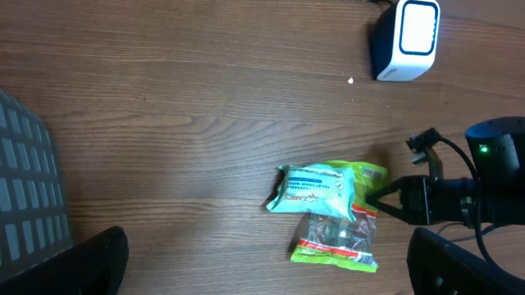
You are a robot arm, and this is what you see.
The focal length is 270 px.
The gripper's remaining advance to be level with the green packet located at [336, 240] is 9 inches.
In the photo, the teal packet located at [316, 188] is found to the right of the gripper.
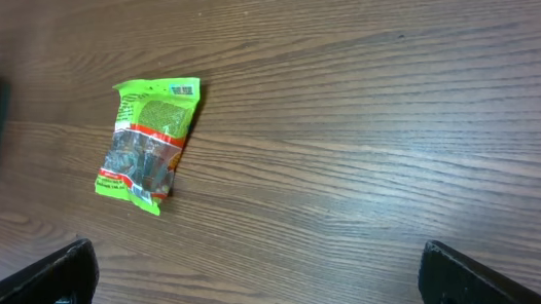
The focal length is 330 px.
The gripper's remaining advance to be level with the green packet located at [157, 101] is 13 inches.
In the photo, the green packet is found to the left of the gripper.
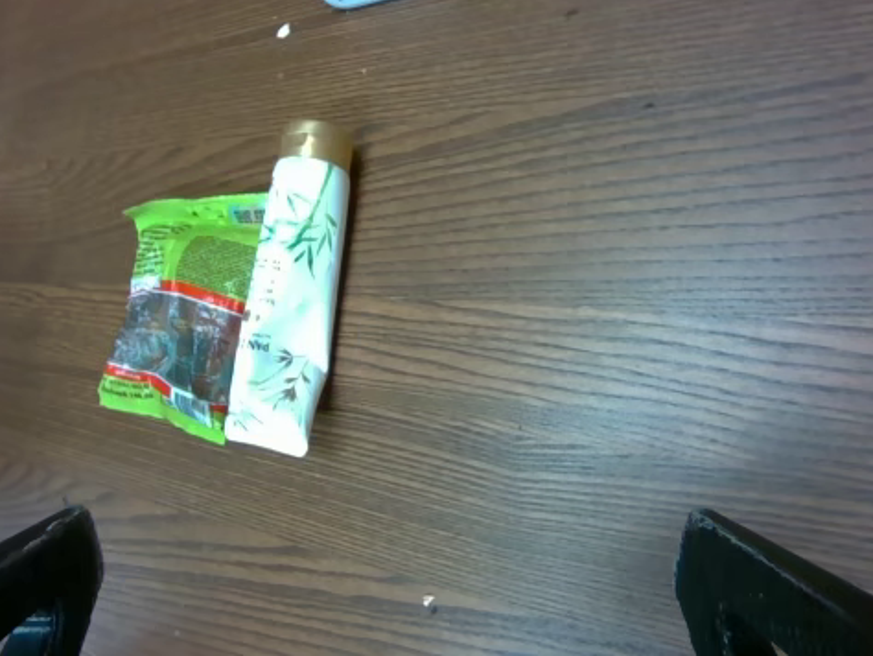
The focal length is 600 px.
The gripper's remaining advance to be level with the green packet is 12 inches.
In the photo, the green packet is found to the left of the gripper.
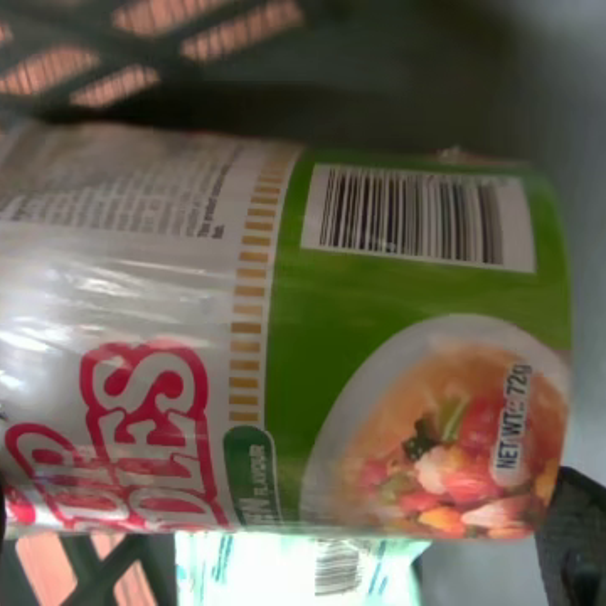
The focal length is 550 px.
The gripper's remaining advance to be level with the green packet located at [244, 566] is 1 inch.
